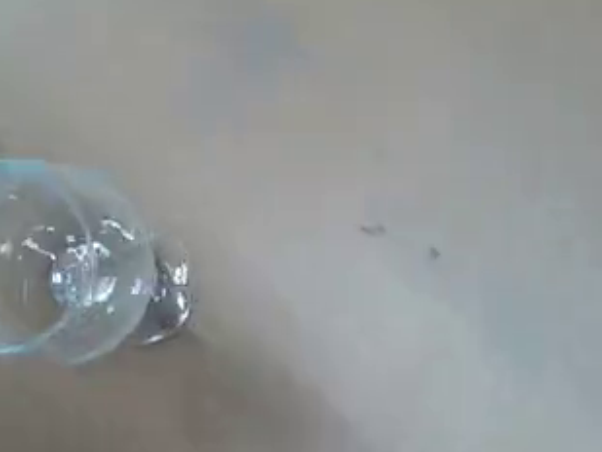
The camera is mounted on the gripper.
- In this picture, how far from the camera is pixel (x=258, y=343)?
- 422 mm
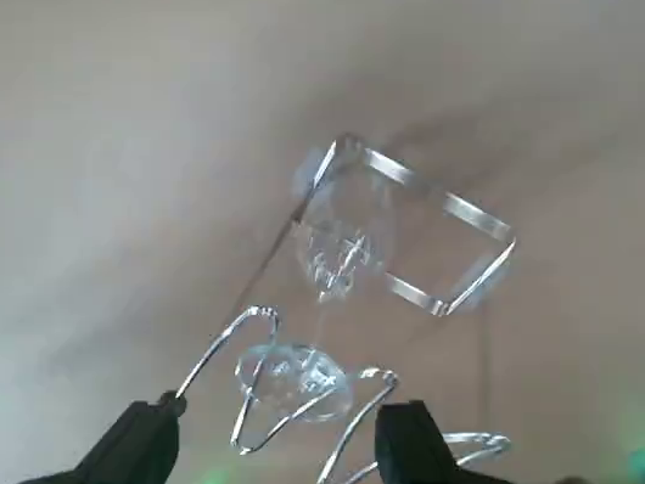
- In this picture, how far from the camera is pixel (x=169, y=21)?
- 415 mm
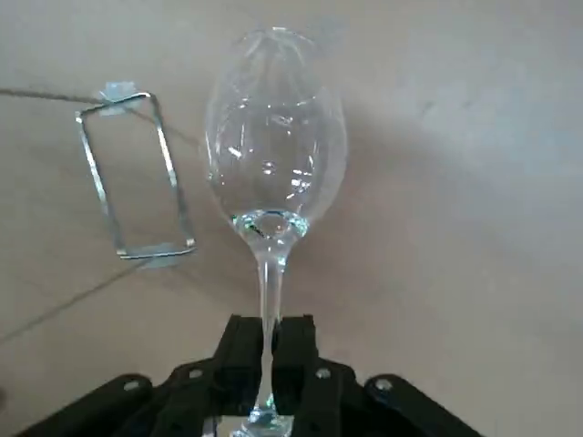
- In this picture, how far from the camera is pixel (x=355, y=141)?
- 354 mm
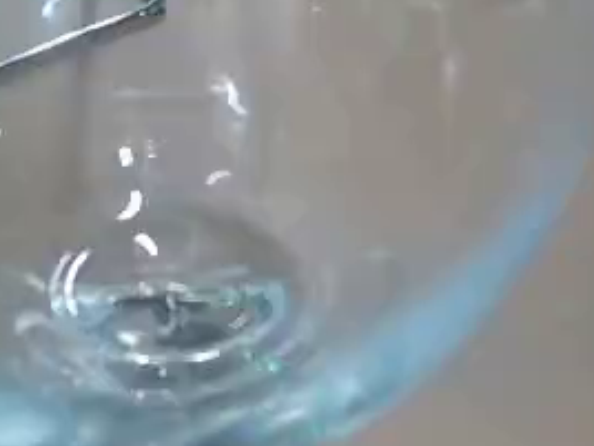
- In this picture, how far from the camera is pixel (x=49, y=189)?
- 256 mm
